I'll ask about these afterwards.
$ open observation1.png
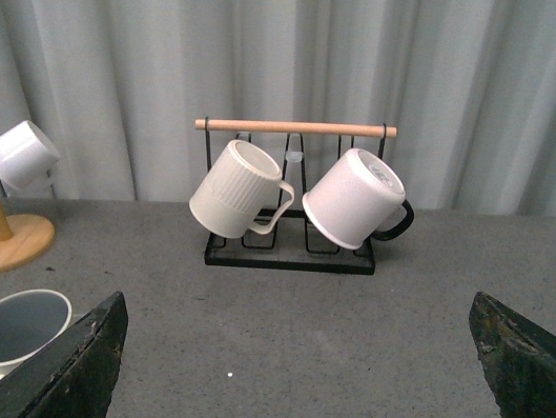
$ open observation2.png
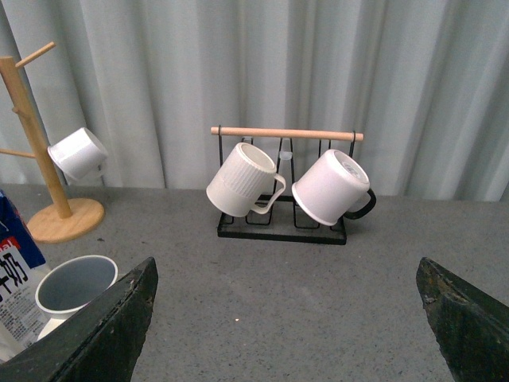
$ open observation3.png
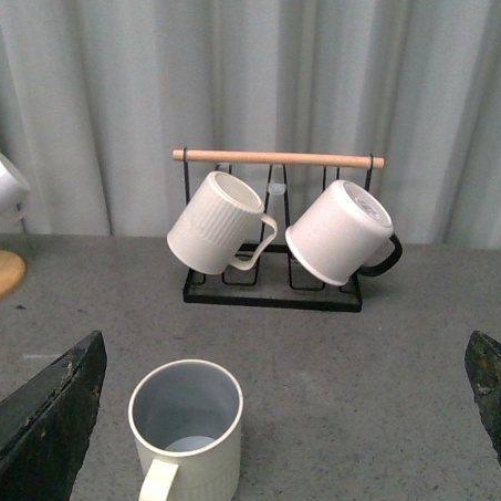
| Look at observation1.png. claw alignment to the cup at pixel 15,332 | Left: 9 in, down: 8 in |
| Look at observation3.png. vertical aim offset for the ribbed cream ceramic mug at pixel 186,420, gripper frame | Down: 10 in |
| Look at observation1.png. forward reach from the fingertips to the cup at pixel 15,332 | 7 in |
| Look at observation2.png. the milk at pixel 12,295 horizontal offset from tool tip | Left: 10 in |
